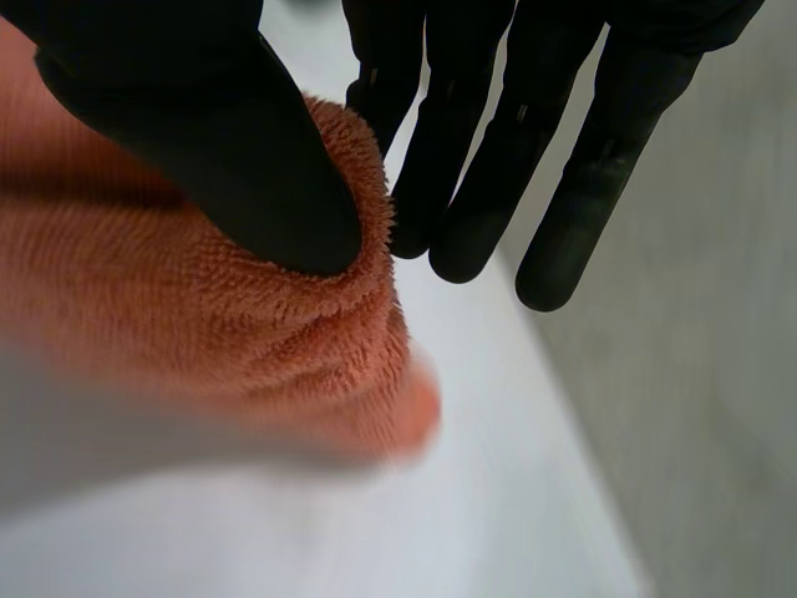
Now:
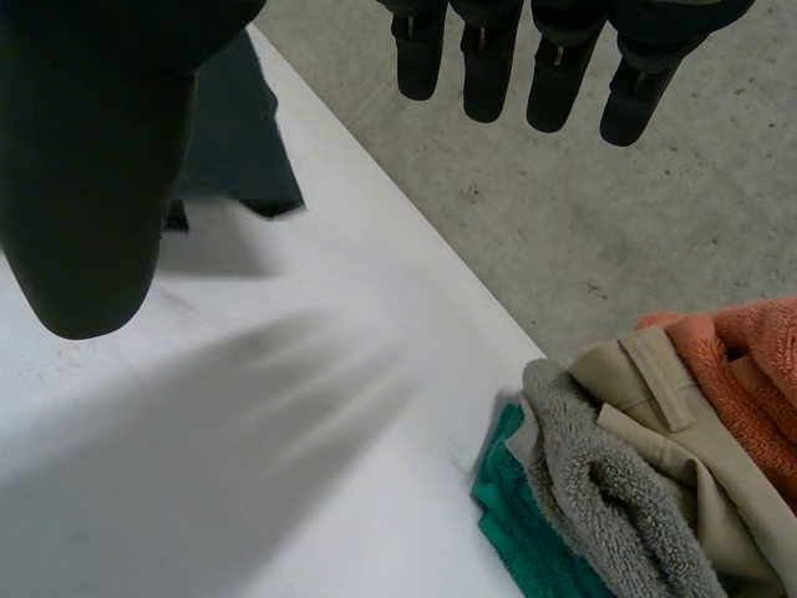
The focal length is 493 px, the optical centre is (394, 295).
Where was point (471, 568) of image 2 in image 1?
out of view
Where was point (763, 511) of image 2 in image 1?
out of view
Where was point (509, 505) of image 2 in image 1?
out of view
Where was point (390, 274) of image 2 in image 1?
[509, 433]
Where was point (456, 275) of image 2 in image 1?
[565, 424]
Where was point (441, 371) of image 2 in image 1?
[542, 580]
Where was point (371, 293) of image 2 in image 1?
[491, 464]
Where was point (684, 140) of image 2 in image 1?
out of view
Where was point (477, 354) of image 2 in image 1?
[576, 545]
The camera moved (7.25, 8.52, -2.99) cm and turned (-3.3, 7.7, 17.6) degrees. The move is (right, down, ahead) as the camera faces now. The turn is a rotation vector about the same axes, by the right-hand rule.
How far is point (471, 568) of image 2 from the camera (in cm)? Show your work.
Same point in image 1: out of view, so can't triangulate
Depth by eye ≈ 26.4 cm
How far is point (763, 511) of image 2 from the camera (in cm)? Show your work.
Same point in image 1: out of view, so can't triangulate
Depth by eye ≈ 21.8 cm
